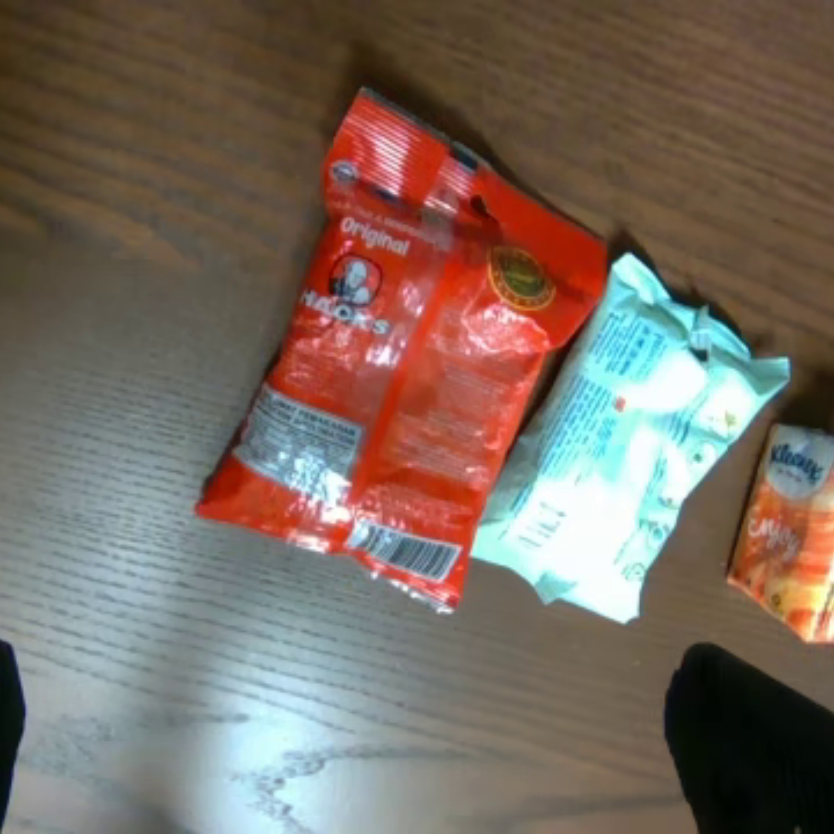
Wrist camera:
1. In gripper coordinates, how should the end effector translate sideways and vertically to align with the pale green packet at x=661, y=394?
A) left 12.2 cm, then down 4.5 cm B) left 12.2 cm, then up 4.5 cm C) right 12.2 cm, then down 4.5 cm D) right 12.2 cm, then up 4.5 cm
C
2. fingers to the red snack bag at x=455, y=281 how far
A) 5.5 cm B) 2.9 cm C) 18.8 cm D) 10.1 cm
C
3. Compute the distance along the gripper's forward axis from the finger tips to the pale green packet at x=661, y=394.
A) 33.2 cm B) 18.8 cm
B
